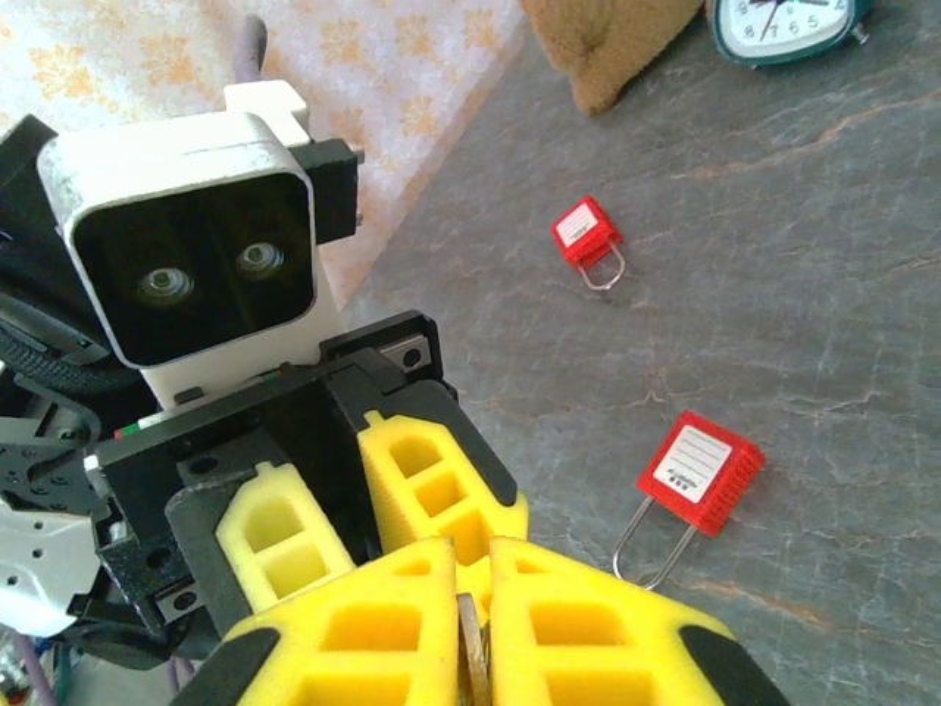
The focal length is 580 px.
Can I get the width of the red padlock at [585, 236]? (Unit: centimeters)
About 3.9 centimeters.

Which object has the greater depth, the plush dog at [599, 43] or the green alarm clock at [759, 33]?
The plush dog.

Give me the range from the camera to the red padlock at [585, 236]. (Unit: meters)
About 0.398 meters.

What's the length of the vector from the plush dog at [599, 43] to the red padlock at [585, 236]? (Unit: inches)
About 6.8 inches.

